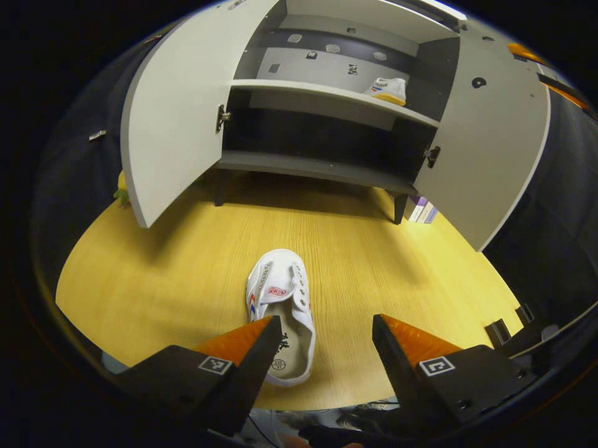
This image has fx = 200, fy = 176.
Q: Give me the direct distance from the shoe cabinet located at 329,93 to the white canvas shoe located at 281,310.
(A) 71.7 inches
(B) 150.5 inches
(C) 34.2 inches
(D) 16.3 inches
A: (D)
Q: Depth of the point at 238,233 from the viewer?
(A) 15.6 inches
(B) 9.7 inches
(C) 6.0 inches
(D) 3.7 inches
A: (A)
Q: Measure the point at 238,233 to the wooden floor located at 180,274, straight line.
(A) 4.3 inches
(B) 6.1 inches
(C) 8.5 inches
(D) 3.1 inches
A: (B)
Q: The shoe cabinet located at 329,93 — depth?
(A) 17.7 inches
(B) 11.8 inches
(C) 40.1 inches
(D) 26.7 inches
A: (B)
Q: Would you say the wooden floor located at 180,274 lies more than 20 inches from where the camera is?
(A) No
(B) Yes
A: (A)
